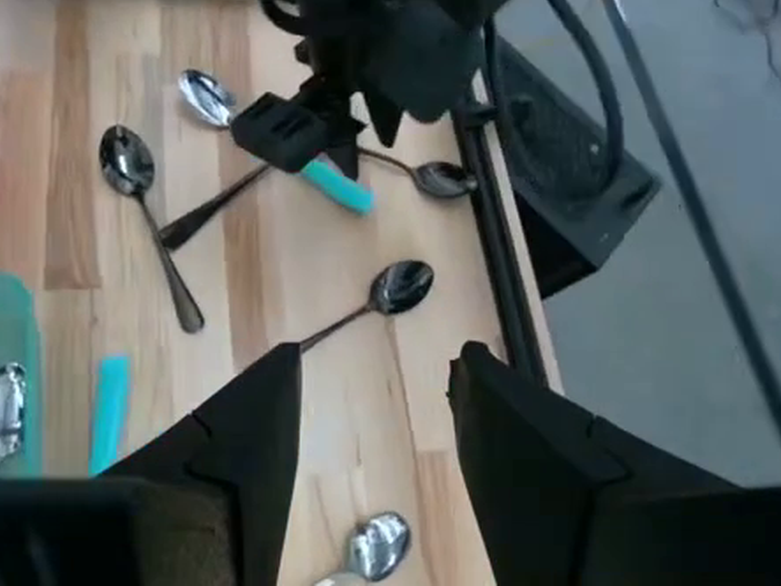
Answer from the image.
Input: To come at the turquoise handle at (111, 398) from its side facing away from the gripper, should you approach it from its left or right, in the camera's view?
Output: Left.
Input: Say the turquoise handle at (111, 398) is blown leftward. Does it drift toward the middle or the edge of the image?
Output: The edge.
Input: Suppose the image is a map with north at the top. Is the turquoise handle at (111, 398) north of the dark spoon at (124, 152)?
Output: No.
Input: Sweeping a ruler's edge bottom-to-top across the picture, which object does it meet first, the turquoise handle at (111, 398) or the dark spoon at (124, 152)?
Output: The turquoise handle.
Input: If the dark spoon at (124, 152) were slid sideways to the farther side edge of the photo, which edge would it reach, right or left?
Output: Right.
